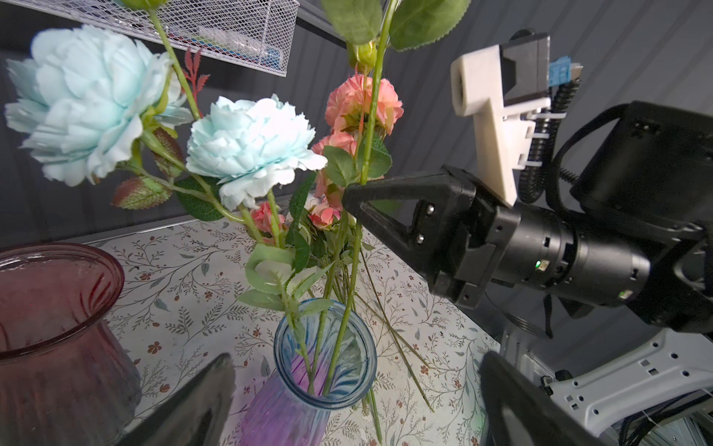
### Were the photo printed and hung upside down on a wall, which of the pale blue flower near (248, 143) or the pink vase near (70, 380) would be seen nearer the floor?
the pale blue flower

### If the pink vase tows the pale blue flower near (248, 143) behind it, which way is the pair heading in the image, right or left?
left

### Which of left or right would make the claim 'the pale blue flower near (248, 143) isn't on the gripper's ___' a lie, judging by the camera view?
left

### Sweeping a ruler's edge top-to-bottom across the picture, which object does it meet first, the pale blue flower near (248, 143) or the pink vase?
the pale blue flower

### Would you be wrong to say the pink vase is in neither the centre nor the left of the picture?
yes

